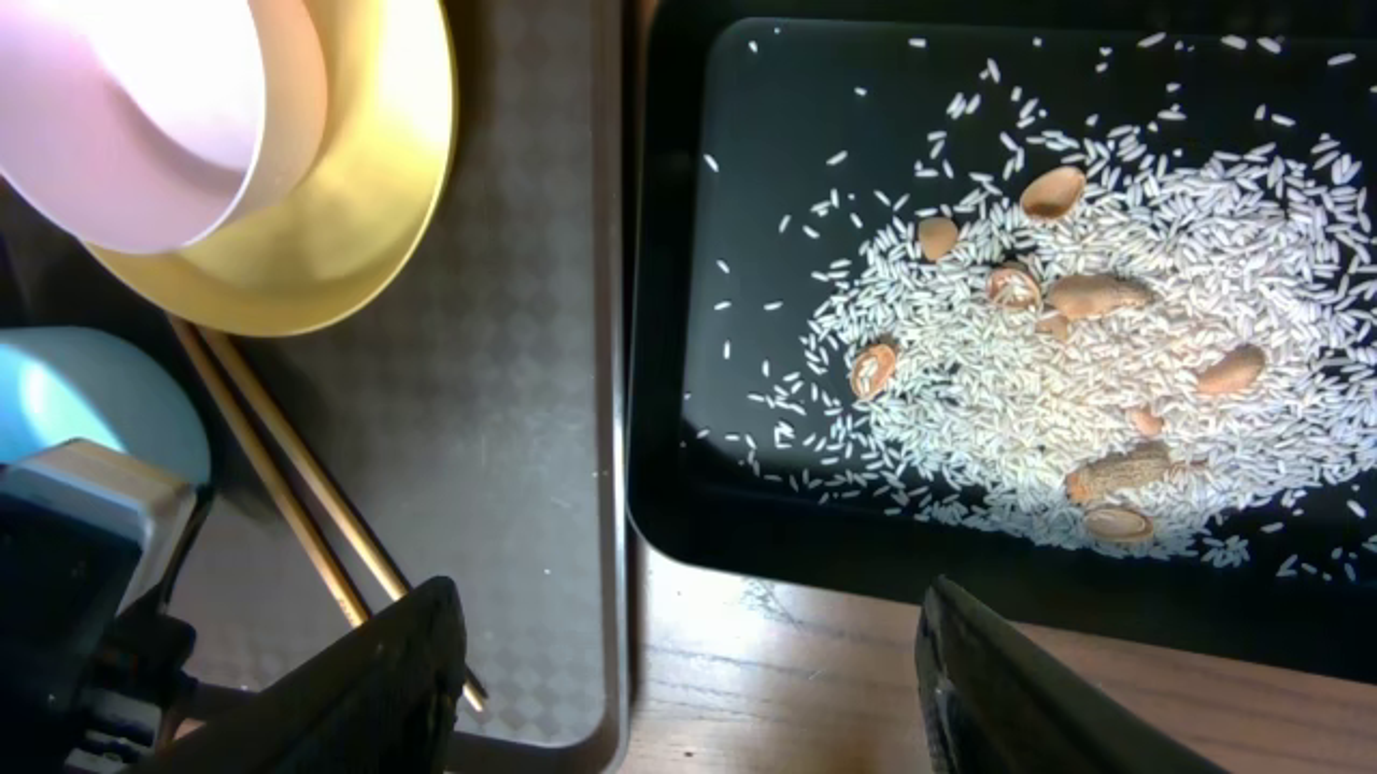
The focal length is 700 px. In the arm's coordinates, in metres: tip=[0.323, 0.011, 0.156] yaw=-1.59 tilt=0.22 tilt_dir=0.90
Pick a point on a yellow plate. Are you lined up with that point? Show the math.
Yellow plate: pixel (289, 269)
Spot straight below the gripper: (766, 350)
Offset right in the picture ≈ -0.189 m
Offset up in the picture ≈ 0.022 m
Picture right, in the arm's axes = (cos(yaw), sin(yaw)) = (cos(-1.59), sin(-1.59)) = (-0.019, -1.000)
Picture up, in the arm's axes = (-sin(yaw), cos(yaw)) = (1.000, -0.019)
Move = offset right × picture right + offset up × picture up = -0.189 × (-0.019, -1.000) + 0.022 × (1.000, -0.019) = (0.026, 0.189) m
Goal = tip + move = (0.323, 0.011) + (0.026, 0.189) = (0.349, 0.200) m
Distance to move = √(0.026² + 0.189²) = 0.191 m
Lined up (within 0.02 m)? 0.191 ≥ 0.02, so no
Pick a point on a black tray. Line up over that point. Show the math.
Black tray: pixel (734, 525)
Spot straight below the gripper: (766, 350)
Offset right in the picture ≈ -0.008 m
Offset up in the picture ≈ -0.065 m
Picture right, in the arm's axes = (cos(yaw), sin(yaw)) = (cos(-1.59), sin(-1.59)) = (-0.019, -1.000)
Picture up, in the arm's axes = (-sin(yaw), cos(yaw)) = (1.000, -0.019)
Move = offset right × picture right + offset up × picture up = -0.008 × (-0.019, -1.000) + (-0.065) × (1.000, -0.019) = (-0.065, 0.009) m
Goal = tip + move = (0.323, 0.011) + (-0.065, 0.009) = (0.258, 0.020) m
Distance to move = √((-0.065)² + 0.009²) = 0.066 m
Already lined up (within 0.02 m)? 0.066 ≥ 0.02, so no
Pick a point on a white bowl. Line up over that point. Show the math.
White bowl: pixel (160, 89)
Spot straight below the gripper: (766, 350)
Offset right in the picture ≈ -0.232 m
Offset up in the picture ≈ 0.090 m
Picture right, in the arm's axes = (cos(yaw), sin(yaw)) = (cos(-1.59), sin(-1.59)) = (-0.019, -1.000)
Picture up, in the arm's axes = (-sin(yaw), cos(yaw)) = (1.000, -0.019)
Move = offset right × picture right + offset up × picture up = -0.232 × (-0.019, -1.000) + 0.090 × (1.000, -0.019) = (0.094, 0.230) m
Goal = tip + move = (0.323, 0.011) + (0.094, 0.230) = (0.417, 0.241) m
Distance to move = √(0.094² + 0.230²) = 0.248 m
Already lined up (within 0.02 m)? 0.248 ≥ 0.02, so no
